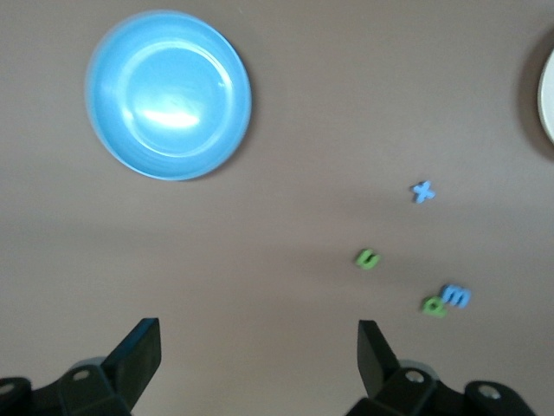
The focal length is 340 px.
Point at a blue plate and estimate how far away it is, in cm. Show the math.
Location: (168, 93)
Edges: (86, 95), (250, 95)
Span in pixels = 250 - 86 = 164 px
True span ≈ 20.1 cm
Distance = focal length × true span / span in pixels = 340 × 20.1 / 164 = 41.7 cm
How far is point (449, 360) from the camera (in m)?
0.496
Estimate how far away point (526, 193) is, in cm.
46.2
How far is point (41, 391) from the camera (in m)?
0.104
